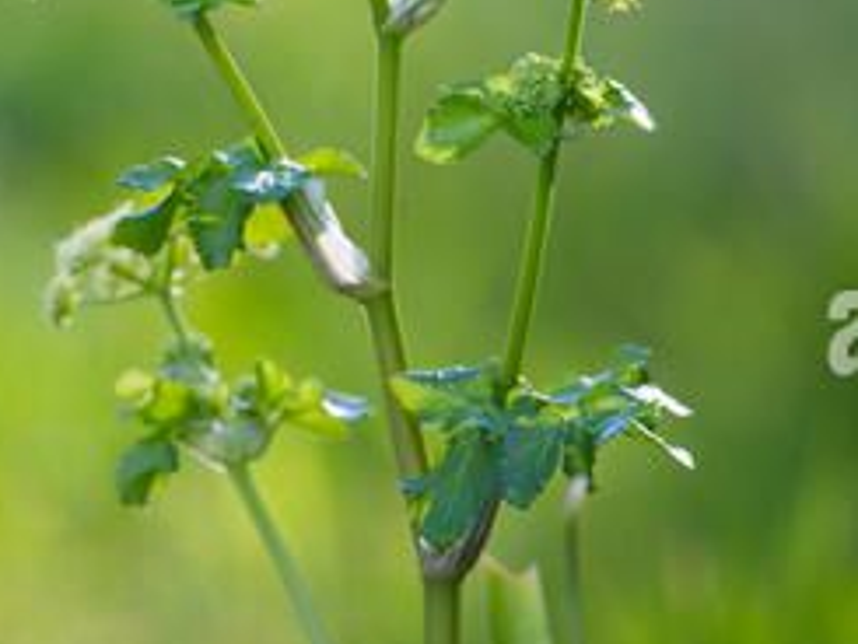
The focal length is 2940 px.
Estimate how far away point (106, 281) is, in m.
0.687
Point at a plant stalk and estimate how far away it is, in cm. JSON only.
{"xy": [541, 211], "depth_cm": 62.5}
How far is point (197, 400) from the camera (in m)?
0.667
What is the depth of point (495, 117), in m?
0.630
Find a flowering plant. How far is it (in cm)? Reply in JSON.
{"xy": [288, 187], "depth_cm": 62.1}
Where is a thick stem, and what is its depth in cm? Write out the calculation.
Pixel: (386, 257)
Edges: (379, 36), (400, 481)
Apparent size = sqrt((400 - 379)^2 + (481 - 36)^2) = 445 px
Real size ≈ 9.8 cm
Depth = focal length * real size / apparent size = 2940 * 9.8 / 445 = 64.7 cm
